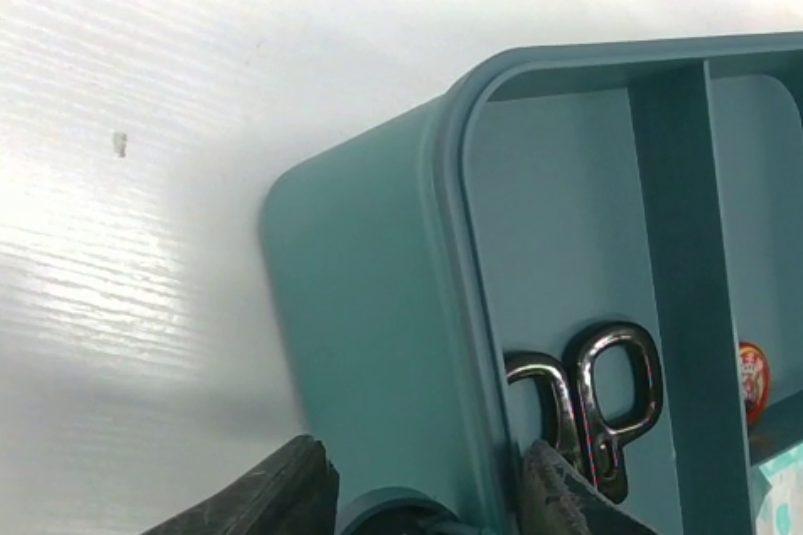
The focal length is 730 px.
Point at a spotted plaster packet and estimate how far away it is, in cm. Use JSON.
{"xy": [797, 481], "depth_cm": 23.6}
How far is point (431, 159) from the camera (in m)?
0.14
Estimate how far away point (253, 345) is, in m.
0.25
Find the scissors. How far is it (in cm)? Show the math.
Position in the image: (582, 434)
Endpoints: (574, 340), (623, 499)
Size in the image = sqrt((623 - 574)^2 + (499 - 340)^2) = 166 px
True size ≈ 4.6 cm
Depth = focal length * true size / size in the image = 730 * 4.6 / 166 = 20.2 cm
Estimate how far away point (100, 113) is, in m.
0.22
